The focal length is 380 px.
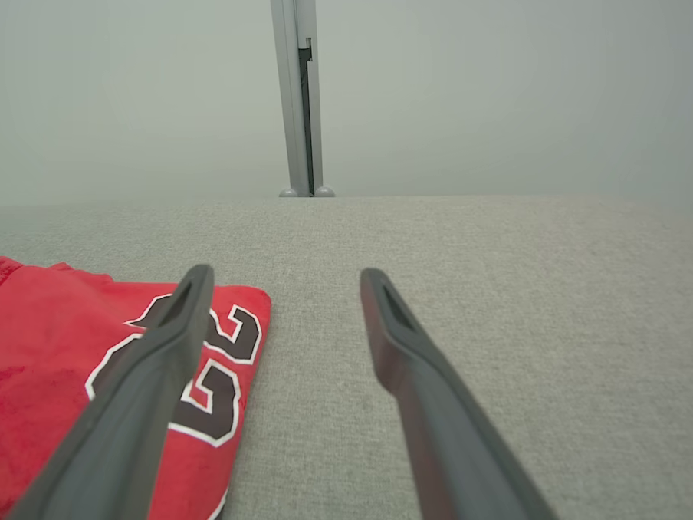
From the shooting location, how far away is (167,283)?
26.1cm

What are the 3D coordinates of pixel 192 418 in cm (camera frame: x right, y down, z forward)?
(-7.1, 7.3, 16.4)

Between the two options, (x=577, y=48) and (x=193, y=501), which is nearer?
(x=193, y=501)

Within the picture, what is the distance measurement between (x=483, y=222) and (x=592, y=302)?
125mm

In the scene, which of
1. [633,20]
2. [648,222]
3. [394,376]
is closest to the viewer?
[394,376]

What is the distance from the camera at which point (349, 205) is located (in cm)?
41.6

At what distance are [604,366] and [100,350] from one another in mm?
283

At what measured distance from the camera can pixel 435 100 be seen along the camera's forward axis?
634 millimetres

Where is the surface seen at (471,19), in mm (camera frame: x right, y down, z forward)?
(182, -353, 566)

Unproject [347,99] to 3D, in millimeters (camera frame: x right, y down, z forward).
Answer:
(1, -273, 637)

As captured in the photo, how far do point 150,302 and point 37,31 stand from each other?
69.1cm

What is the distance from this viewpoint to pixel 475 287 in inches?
11.37

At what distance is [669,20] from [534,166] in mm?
254

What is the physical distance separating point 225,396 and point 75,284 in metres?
0.14

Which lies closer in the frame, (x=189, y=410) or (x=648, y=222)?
(x=189, y=410)

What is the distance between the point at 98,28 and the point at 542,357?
77.7 cm

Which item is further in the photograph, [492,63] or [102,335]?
[492,63]

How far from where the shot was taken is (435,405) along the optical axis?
7.1cm

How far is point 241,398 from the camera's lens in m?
0.19

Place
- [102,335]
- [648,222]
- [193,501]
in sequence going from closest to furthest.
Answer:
1. [193,501]
2. [102,335]
3. [648,222]

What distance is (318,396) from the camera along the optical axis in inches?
8.23

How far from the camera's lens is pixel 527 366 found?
230 mm

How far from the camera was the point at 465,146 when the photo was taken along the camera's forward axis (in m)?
0.68
